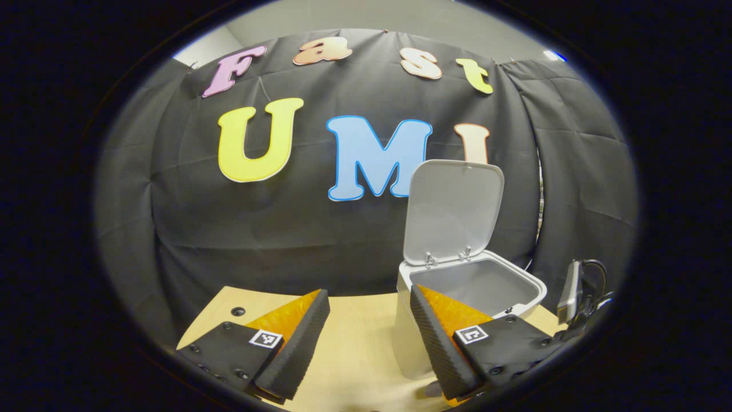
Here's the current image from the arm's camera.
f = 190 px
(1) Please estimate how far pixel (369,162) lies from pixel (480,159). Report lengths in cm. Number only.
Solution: 48.4
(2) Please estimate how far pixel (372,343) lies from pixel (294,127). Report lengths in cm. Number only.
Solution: 80.5
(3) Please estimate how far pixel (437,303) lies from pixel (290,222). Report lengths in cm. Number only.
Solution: 58.5
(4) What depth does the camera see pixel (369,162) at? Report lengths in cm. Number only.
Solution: 60.6
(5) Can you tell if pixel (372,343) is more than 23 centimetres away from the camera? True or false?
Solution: true
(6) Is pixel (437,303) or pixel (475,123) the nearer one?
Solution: pixel (437,303)
